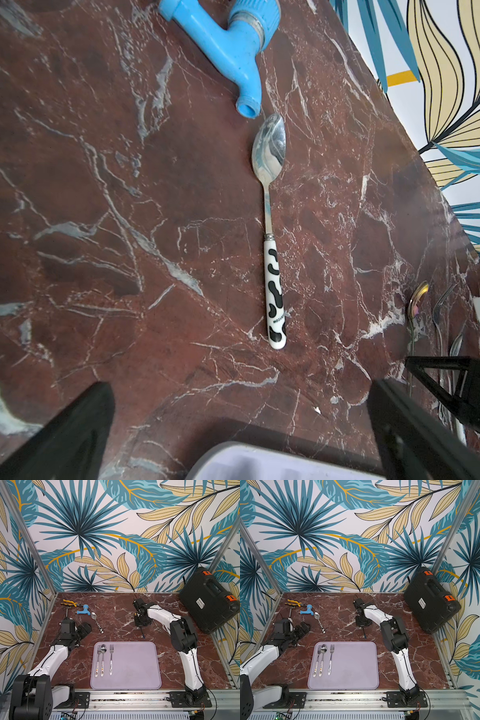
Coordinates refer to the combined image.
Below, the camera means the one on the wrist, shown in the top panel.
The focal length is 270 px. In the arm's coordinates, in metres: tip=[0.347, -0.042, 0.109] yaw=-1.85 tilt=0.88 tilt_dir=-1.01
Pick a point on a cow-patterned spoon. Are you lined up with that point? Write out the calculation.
Cow-patterned spoon: at (274, 286)
Spot straight below the gripper: (145, 344)
Error right in the image ≈ 0.098 m
Error up in the image ≈ 0.032 m
Image right, in the arm's axes = (cos(yaw), sin(yaw)) = (cos(-1.85), sin(-1.85)) = (-0.276, -0.961)
Image up, in the arm's axes = (-sin(yaw), cos(yaw)) = (0.961, -0.276)
Move = error right * image right + error up * image up = 0.098 * (-0.276, -0.961) + 0.032 * (0.961, -0.276) = (0.004, -0.103) m
Target = tip + move = (0.347, -0.042) + (0.004, -0.103) = (0.351, -0.145) m
Distance to move = sqrt(0.004^2 + (-0.103)^2) = 0.103 m
Lined up (within 0.02 m)? 0.103 >= 0.02, so no
